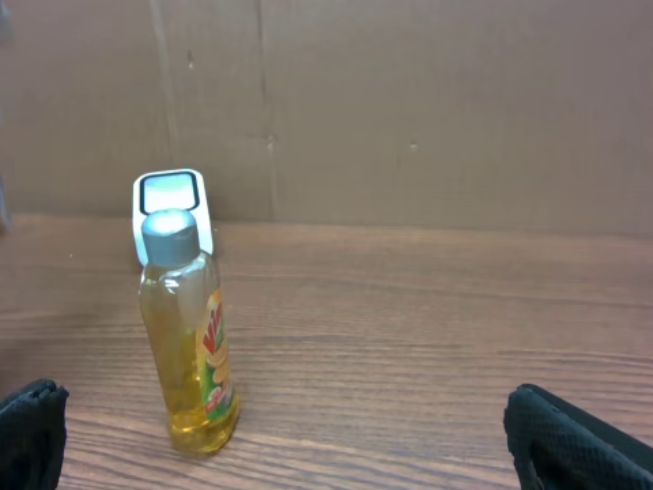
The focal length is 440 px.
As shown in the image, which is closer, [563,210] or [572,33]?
[572,33]

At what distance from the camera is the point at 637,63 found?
50.7cm

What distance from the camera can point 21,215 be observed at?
0.696 metres

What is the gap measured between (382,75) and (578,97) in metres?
0.227

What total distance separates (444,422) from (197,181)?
406 mm

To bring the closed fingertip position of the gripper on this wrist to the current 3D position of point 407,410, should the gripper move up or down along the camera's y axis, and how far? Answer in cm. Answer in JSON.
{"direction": "down", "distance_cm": 8.8}

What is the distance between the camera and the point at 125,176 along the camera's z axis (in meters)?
0.660

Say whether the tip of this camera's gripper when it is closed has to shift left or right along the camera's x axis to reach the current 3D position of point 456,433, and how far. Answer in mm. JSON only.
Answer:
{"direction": "right", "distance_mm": 96}

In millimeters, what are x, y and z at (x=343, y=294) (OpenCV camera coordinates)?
(17, 53, 473)

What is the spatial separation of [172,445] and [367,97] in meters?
0.447

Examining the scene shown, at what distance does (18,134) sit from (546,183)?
0.775 metres

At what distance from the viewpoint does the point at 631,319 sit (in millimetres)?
431

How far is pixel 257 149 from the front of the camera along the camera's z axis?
2.002ft

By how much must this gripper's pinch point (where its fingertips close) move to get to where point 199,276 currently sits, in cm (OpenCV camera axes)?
(-6.7, -1.6, 15.6)

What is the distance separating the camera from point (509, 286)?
1.591 feet

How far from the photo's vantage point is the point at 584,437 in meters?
0.074

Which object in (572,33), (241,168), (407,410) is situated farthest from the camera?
(241,168)

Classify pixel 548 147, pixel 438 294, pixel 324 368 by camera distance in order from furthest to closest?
pixel 548 147 → pixel 438 294 → pixel 324 368

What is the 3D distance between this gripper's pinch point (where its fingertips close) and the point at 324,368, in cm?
28.4

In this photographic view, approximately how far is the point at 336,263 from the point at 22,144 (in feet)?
1.790

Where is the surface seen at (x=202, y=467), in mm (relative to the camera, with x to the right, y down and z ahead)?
(-82, 146, 284)

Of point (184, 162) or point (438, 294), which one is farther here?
point (184, 162)

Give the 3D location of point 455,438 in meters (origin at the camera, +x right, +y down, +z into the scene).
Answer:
(0.088, 0.133, 0.309)

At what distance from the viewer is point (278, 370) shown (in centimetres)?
36.7

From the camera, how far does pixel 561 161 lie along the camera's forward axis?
1.843 ft
